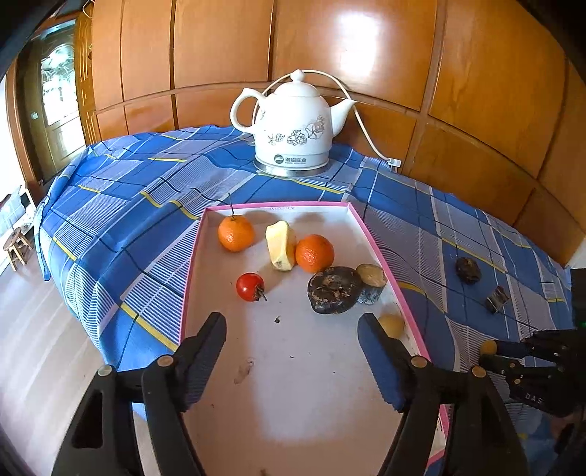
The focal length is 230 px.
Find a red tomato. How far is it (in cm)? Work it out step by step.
Location: (250, 287)
Edge pixels: (250, 272), (250, 302)
Size in pixels = 302 - 272 = 30 px
Real size ≈ 2.6 cm
Depth = focal length × real size / size in pixels = 230 × 2.6 / 30 = 19.9 cm
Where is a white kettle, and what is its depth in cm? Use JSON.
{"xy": [293, 128], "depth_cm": 33.1}
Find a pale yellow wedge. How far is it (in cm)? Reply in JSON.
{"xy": [280, 245], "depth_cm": 21.8}
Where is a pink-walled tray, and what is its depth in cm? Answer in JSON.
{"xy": [370, 243], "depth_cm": 23.7}
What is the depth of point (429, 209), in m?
0.37
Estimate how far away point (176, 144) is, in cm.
53.4
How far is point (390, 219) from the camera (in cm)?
32.2
